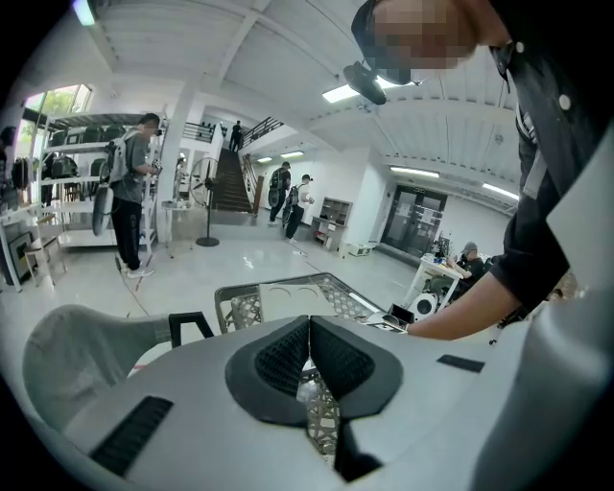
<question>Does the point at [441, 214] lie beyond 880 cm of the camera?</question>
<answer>No.</answer>
